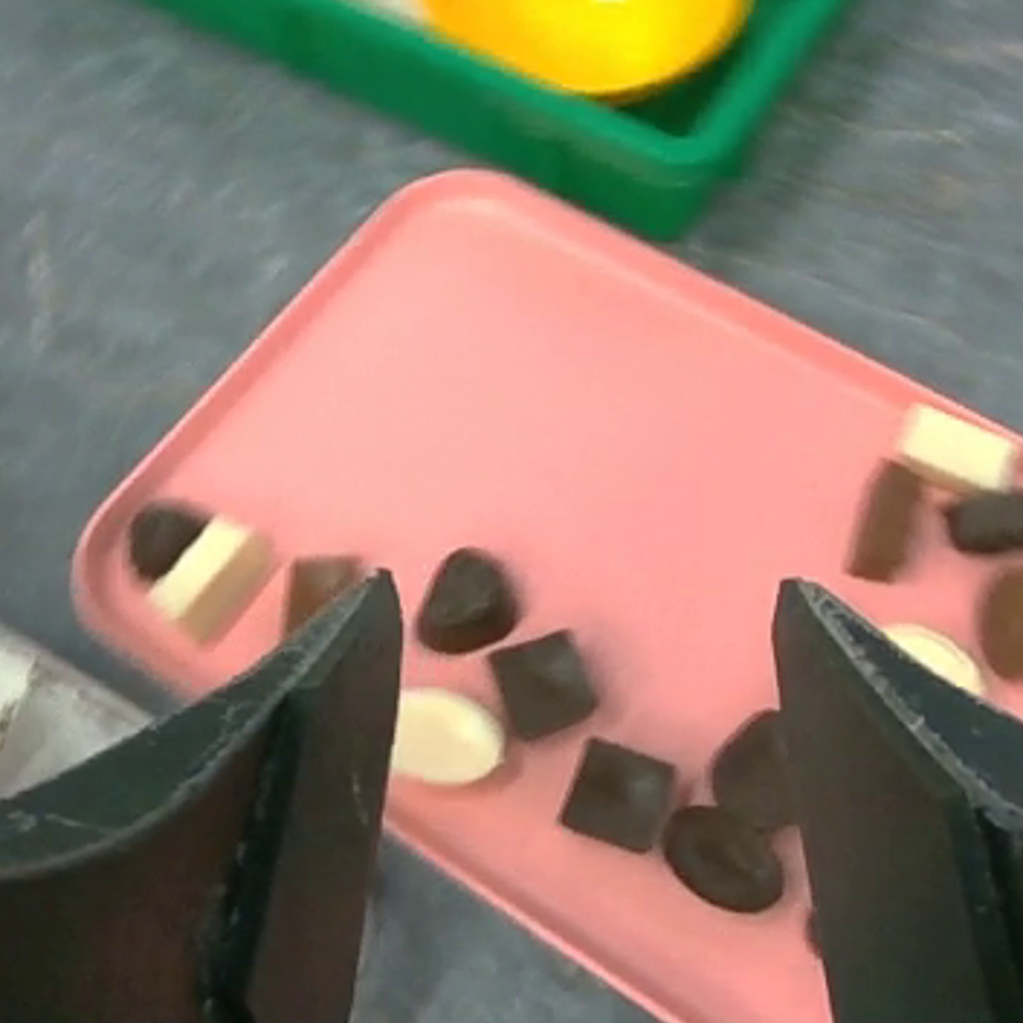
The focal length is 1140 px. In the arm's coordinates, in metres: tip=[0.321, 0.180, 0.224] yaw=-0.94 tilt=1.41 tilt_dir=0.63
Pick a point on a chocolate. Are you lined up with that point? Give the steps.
Chocolate: at (618, 804)
Spot straight below the gripper: (591, 897)
Error right in the picture ≈ 0.008 m
Error up in the picture ≈ 0.023 m
Picture right, in the arm's axes = (cos(yaw), sin(yaw)) = (cos(-0.94), sin(-0.94)) = (0.590, -0.808)
Picture up, in the arm's axes = (-sin(yaw), cos(yaw)) = (0.808, 0.590)
Move = error right × picture right + error up × picture up = 0.008 × (0.590, -0.808) + 0.023 × (0.808, 0.590) = (0.023, 0.007) m
New position = tip + move = (0.321, 0.180) + (0.023, 0.007) = (0.344, 0.187) m
Distance to move = √(0.023² + 0.007²) = 0.024 m
Lined up (within 0.02 m)? 0.024 ≥ 0.02, so no
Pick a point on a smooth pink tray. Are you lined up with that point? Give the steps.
Smooth pink tray: at (508, 381)
Spot straight below the gripper: (591, 897)
Error right in the picture ≈ -0.029 m
Error up in the picture ≈ 0.174 m
Picture right, in the arm's axes = (cos(yaw), sin(yaw)) = (cos(-0.94), sin(-0.94)) = (0.590, -0.808)
Picture up, in the arm's axes = (-sin(yaw), cos(yaw)) = (0.808, 0.590)
Move = error right × picture right + error up × picture up = -0.029 × (0.590, -0.808) + 0.174 × (0.808, 0.590) = (0.123, 0.126) m
New position = tip + move = (0.321, 0.180) + (0.123, 0.126) = (0.444, 0.306) m
Distance to move = √(0.123² + 0.126²) = 0.176 m
Lined up (within 0.02 m)? 0.176 ≥ 0.02, so no
